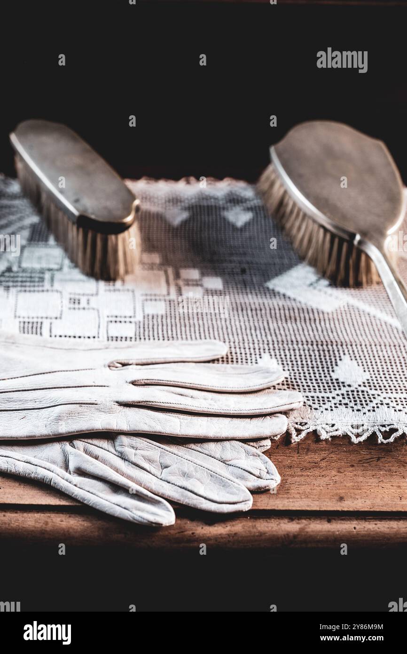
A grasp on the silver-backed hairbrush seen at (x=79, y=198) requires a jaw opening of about 6 cm.
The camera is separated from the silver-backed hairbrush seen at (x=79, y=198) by 65 cm.
